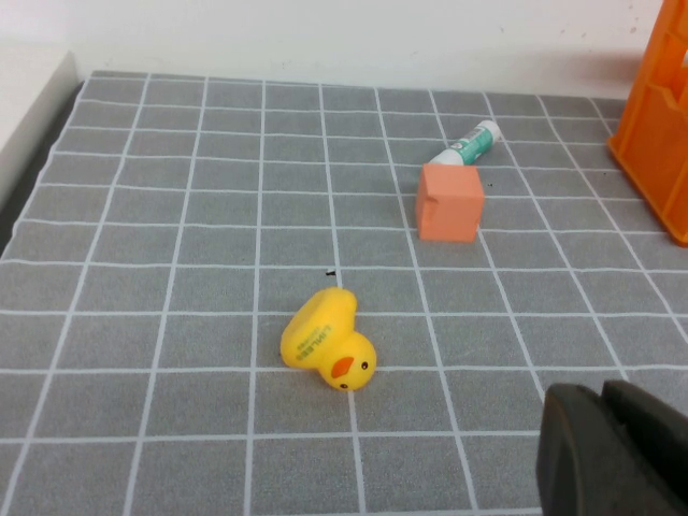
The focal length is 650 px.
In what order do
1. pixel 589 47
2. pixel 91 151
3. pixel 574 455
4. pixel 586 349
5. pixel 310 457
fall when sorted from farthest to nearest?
pixel 589 47 > pixel 91 151 > pixel 586 349 > pixel 310 457 > pixel 574 455

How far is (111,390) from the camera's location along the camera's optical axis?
299 mm

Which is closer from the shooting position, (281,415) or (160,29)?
(281,415)

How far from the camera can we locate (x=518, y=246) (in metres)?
0.407

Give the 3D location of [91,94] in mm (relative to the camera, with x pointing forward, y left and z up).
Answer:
(512, 194, 135)

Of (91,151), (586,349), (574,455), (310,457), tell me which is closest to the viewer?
(574,455)

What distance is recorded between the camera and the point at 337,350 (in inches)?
11.73

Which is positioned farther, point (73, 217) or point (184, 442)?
point (73, 217)

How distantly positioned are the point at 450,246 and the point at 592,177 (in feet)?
0.480

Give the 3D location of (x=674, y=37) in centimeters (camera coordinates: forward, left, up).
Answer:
(42.7, -21.9, 15.0)

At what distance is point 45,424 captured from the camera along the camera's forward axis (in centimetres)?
28.3

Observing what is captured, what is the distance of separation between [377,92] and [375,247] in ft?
0.681

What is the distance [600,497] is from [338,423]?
226 mm

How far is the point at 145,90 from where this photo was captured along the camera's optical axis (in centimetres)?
52.3

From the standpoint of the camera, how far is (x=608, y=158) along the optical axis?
19.65 inches

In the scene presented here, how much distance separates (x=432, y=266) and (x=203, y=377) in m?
0.152

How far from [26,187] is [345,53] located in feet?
0.897

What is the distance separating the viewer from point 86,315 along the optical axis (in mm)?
333

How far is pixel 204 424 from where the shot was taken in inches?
11.41

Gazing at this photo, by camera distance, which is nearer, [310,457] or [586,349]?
[310,457]

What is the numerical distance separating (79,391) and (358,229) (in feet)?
0.618

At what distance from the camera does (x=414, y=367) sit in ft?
1.064

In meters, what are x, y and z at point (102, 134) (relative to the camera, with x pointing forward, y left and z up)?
(0.467, 0.170, 0.094)
